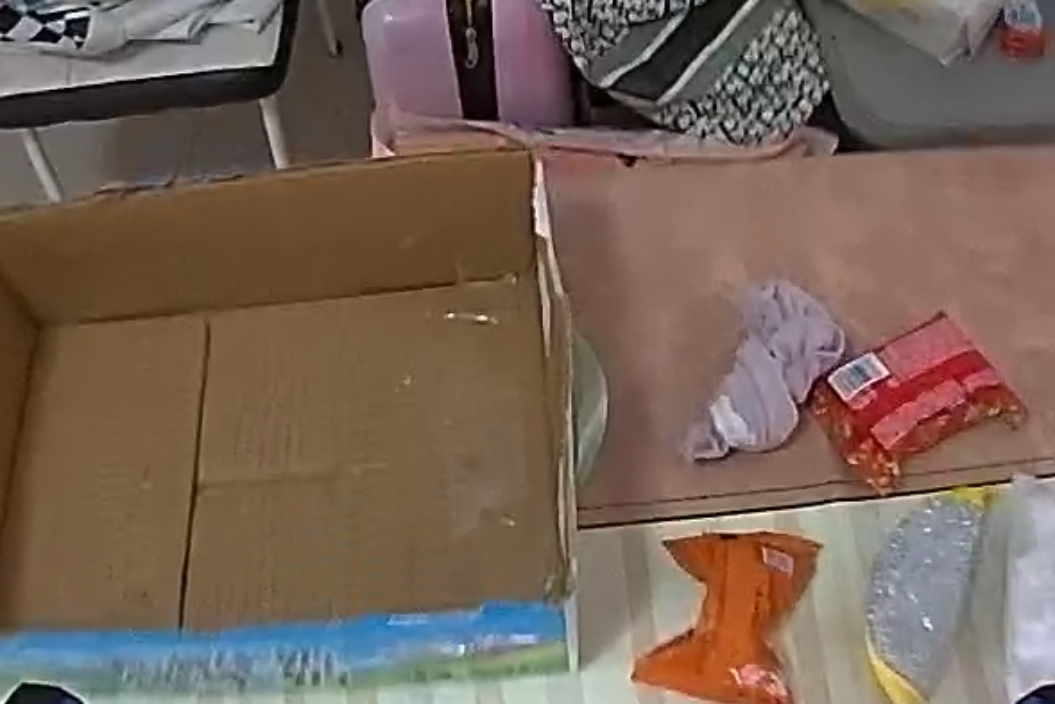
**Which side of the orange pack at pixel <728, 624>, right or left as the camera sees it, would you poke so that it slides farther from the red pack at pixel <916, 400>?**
Right

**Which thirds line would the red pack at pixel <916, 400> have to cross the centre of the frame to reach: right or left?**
Left

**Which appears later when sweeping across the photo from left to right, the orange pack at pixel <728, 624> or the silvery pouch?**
The silvery pouch

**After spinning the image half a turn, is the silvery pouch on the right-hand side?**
No

